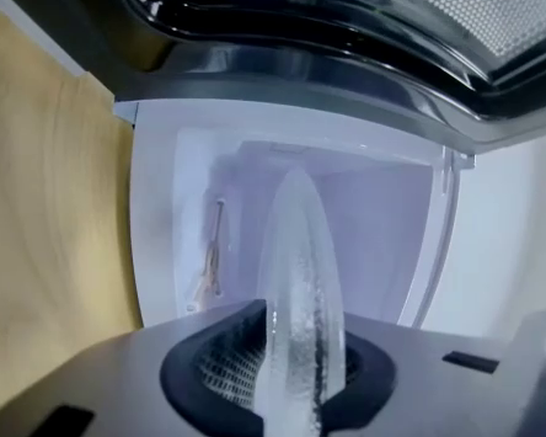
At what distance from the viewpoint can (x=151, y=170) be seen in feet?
0.30

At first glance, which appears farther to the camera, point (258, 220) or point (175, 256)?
point (258, 220)

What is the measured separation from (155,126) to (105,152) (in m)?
0.03

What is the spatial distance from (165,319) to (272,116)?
149mm

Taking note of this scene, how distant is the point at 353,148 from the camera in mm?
103

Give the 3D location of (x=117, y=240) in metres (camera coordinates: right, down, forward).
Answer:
(-0.102, 0.016, 0.100)

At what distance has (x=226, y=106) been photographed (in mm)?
87

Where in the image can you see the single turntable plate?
(299, 292)

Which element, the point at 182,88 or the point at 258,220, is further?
the point at 258,220

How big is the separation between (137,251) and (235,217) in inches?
10.09

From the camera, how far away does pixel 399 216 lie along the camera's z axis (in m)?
0.15

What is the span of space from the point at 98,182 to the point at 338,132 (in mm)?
138

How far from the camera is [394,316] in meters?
0.14

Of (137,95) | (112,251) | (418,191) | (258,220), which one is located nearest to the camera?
(137,95)

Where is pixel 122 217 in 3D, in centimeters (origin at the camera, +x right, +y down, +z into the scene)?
(-10.0, 0.0, 10.3)

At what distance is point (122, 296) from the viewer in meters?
0.10

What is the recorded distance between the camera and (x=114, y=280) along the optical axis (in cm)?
9.9

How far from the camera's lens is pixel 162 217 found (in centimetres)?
9.9
